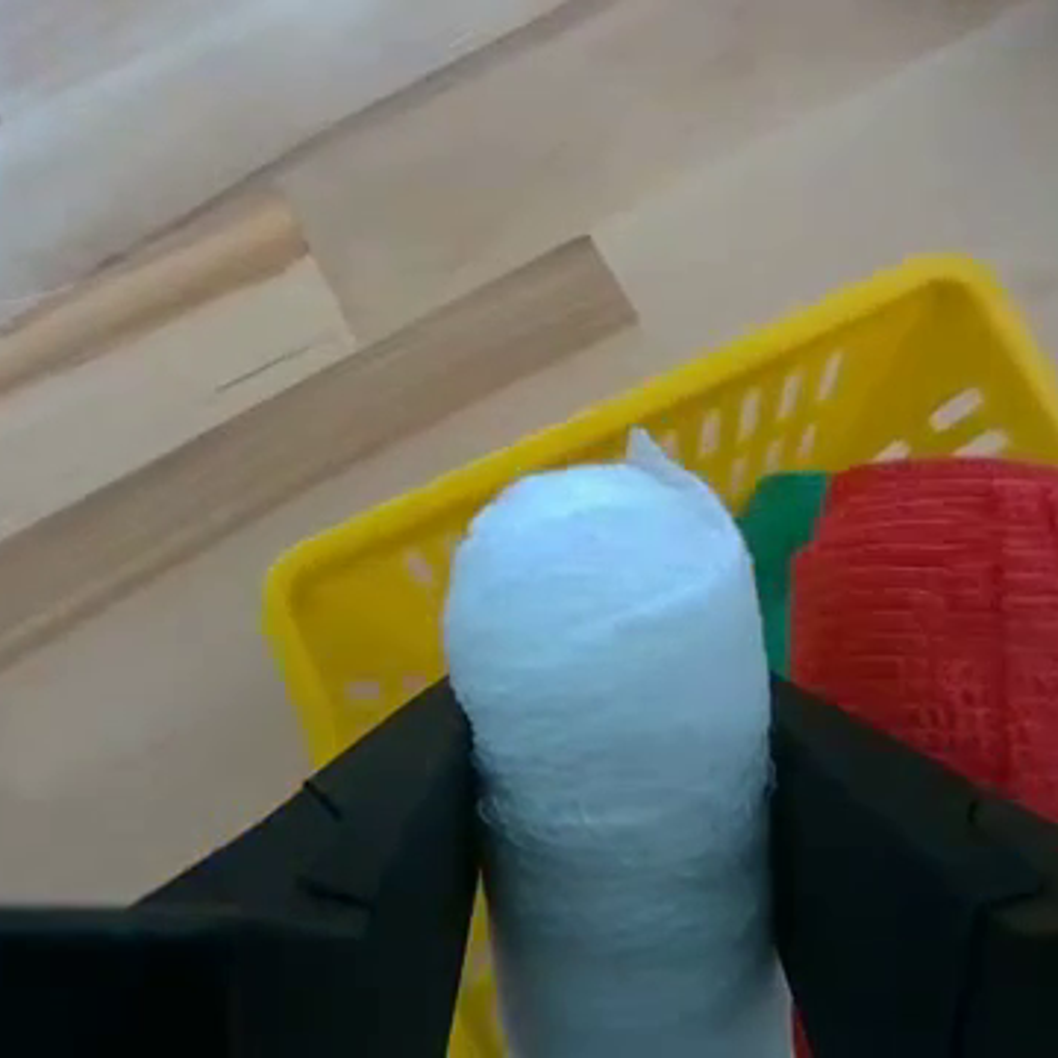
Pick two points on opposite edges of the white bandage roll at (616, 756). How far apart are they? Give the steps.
Physical size ≈ 2.7 cm
Edges: (480, 776), (768, 735)
Size in the image = √((768 − 480)² + (776 − 735)²) = 291 px
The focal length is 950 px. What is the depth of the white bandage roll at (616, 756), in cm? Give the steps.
Depth = focal length × physical size ÷ size in the image = 950 × 2.7 ÷ 291 = 8.8 cm
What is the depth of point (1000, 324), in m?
0.13
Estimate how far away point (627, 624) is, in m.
0.08
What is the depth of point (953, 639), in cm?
10.6
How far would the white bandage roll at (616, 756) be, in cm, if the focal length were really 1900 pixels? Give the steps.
Depth = focal length × physical size ÷ size in the image = 1900 × 2.7 ÷ 291 = 17.6 cm
